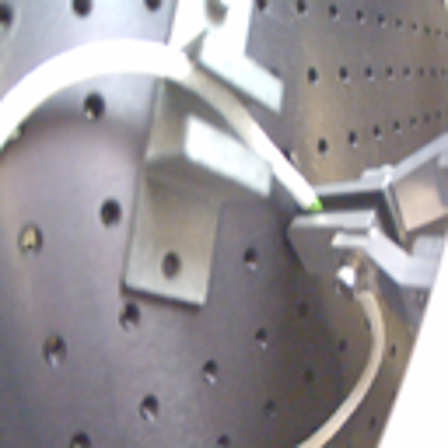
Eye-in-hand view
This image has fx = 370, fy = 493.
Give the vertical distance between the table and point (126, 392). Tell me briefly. Point (126, 392) is 0 mm above the table.
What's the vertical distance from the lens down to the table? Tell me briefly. The camera is 104 mm above the table.
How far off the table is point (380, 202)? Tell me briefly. Measured up from the table, point (380, 202) is at 42 mm.
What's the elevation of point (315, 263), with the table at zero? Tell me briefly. Measured up from the table, point (315, 263) is at 17 mm.
